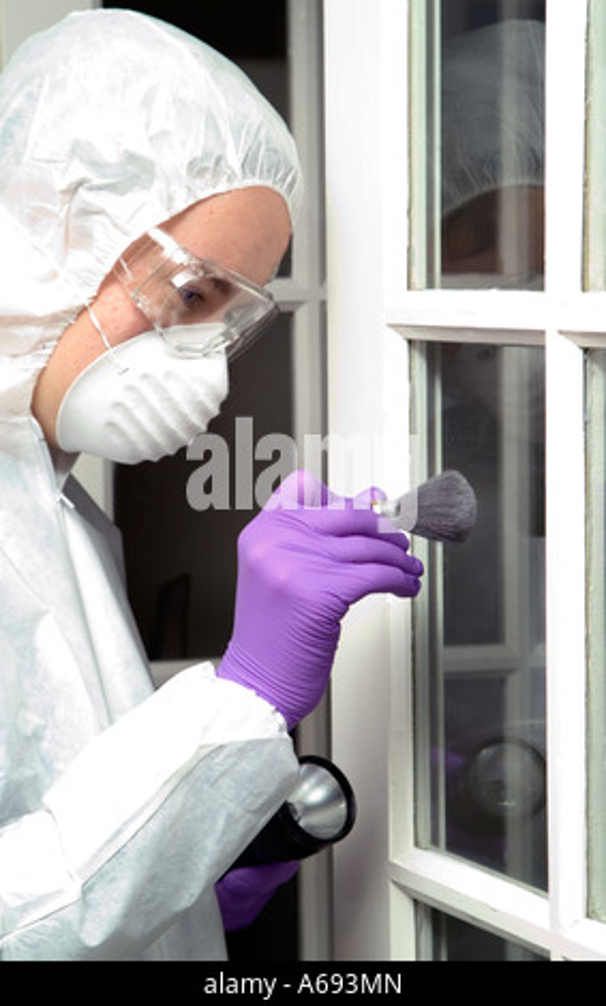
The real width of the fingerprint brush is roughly 0.04m.
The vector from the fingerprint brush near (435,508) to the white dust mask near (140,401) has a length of 0.23m.
